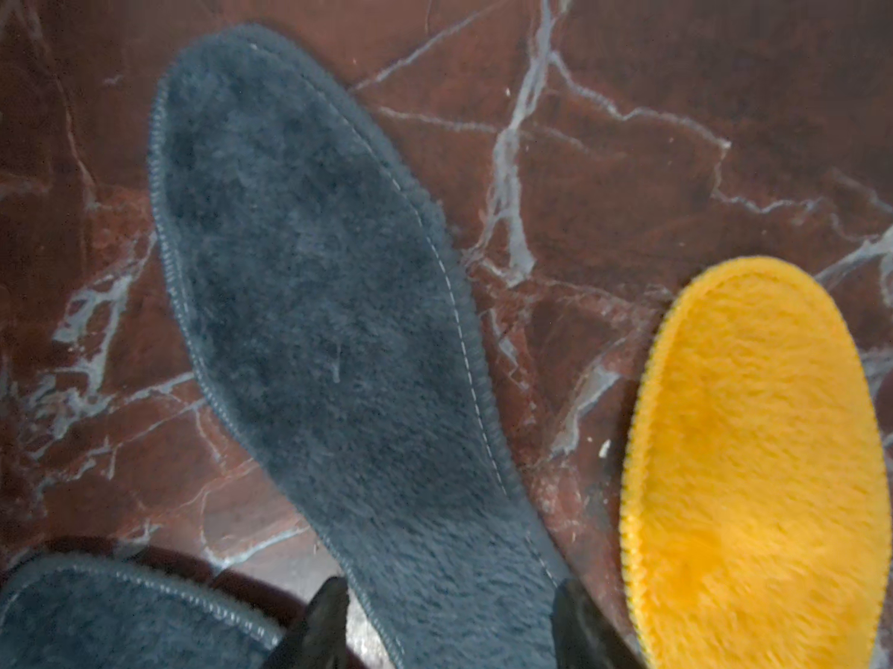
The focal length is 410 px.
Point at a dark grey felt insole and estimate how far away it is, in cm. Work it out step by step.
Location: (318, 284)
Edge pixels: (231, 431), (481, 344)
Size in the image = sqrt((481 - 231)^2 + (431 - 344)^2) = 265 px
True size ≈ 8.0 cm
Depth = focal length * true size / size in the image = 410 * 8.0 / 265 = 12.4 cm
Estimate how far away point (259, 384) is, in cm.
12.1
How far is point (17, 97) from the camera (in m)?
0.118
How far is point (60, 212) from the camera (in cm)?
12.1
